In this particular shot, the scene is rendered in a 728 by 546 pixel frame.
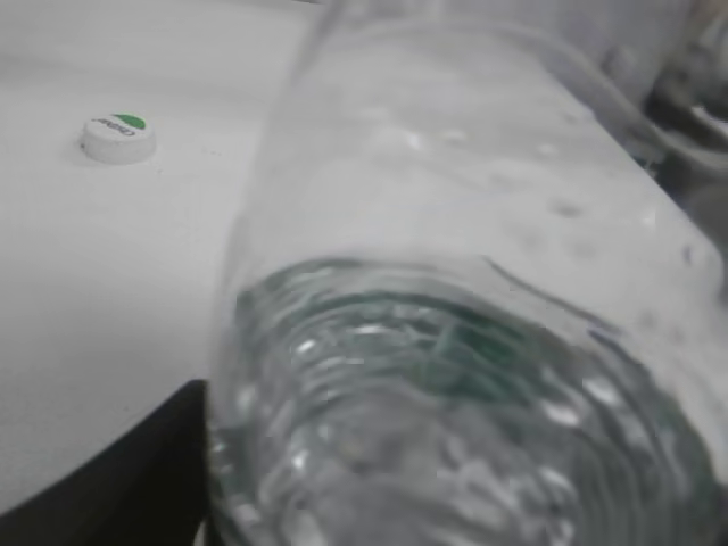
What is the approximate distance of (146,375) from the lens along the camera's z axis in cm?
15.4

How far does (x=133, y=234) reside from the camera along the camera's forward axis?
7.86 inches

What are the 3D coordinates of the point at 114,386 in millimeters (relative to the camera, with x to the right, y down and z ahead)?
(-67, 34, 149)

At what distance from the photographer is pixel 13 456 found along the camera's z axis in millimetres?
127

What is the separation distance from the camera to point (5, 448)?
12.8cm

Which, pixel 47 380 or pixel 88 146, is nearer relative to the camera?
pixel 47 380

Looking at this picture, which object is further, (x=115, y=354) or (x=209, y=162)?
(x=209, y=162)

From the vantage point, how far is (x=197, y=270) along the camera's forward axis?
7.62 inches

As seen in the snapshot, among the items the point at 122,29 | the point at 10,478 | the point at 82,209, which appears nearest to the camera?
the point at 10,478

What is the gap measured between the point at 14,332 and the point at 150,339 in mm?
34

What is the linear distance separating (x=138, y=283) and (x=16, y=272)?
0.111ft

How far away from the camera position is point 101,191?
0.215 m

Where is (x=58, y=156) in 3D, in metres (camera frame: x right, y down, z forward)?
(-0.124, -0.040, 0.225)

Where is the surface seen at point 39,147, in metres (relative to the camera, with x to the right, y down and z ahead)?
(-0.132, -0.044, 0.227)

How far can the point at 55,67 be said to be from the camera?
28.2 centimetres

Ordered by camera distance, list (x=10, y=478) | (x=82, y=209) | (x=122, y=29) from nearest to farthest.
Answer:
(x=10, y=478), (x=82, y=209), (x=122, y=29)

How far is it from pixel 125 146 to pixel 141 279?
74 mm

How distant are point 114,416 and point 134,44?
0.255 meters

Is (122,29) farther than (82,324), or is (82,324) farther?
(122,29)

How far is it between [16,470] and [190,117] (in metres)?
0.198

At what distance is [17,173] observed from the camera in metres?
0.209

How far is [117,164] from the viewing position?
0.759 ft

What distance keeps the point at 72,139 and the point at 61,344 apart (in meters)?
0.119
